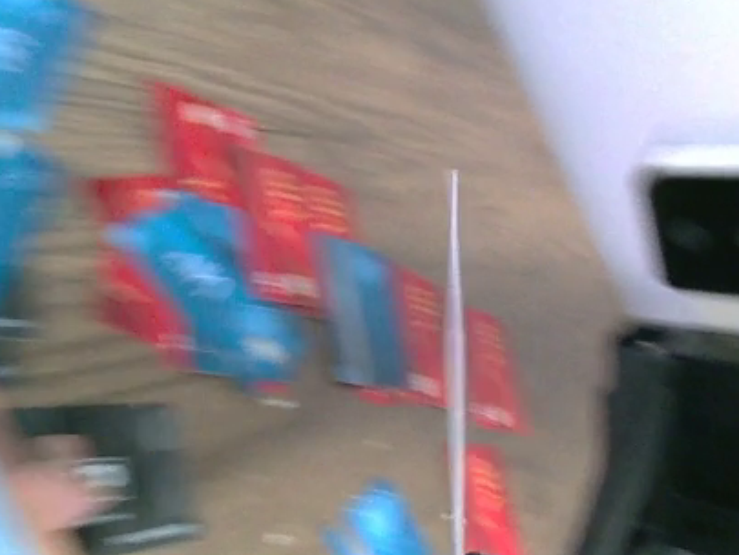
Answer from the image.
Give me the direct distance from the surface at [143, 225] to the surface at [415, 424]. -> The surface at [143, 225] and the surface at [415, 424] are 17.1 cm apart.
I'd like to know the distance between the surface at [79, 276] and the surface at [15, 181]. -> Going straight from the surface at [79, 276] to the surface at [15, 181] covers 4.0 cm.
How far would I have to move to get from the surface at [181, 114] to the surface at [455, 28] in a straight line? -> The direct distance between the surface at [181, 114] and the surface at [455, 28] works out to 38.2 cm.
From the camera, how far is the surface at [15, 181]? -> Seen from the camera, the surface at [15, 181] lies at a depth of 28.0 cm.
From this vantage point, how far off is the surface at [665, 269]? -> From the lens, the surface at [665, 269] is about 19.0 cm away.
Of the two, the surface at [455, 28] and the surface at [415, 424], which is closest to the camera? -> In this photo, of the surface at [455, 28] and the surface at [415, 424], the one closer to the camera is the surface at [415, 424].
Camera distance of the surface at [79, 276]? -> The camera sees the surface at [79, 276] at a depth of 28.3 cm.
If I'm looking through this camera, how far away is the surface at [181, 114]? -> The surface at [181, 114] appears at a camera distance of 36.1 cm.
